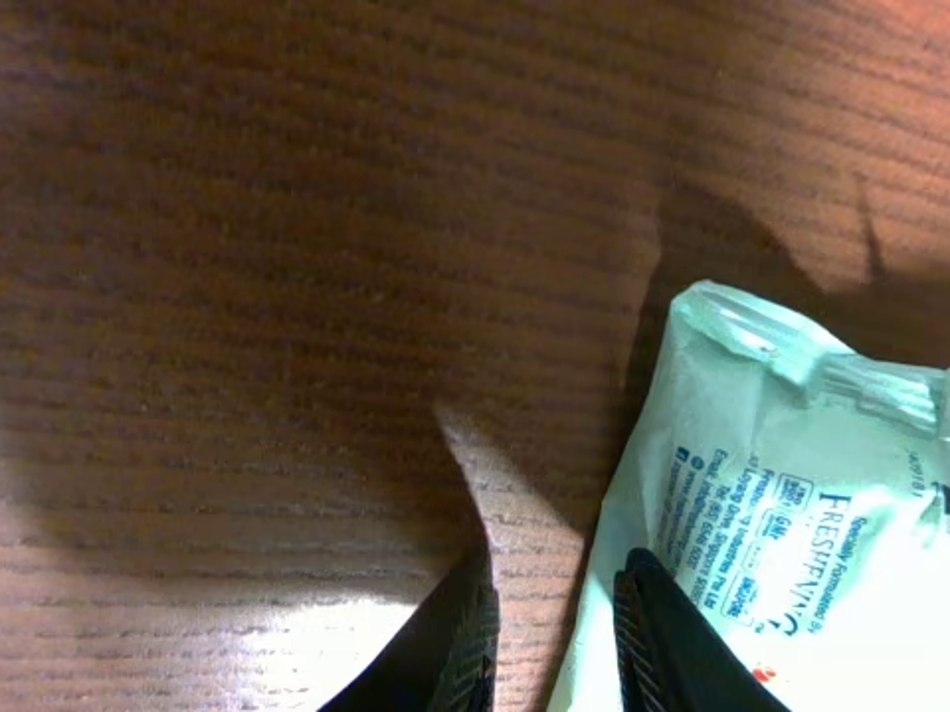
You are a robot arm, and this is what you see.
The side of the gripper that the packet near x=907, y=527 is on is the right.
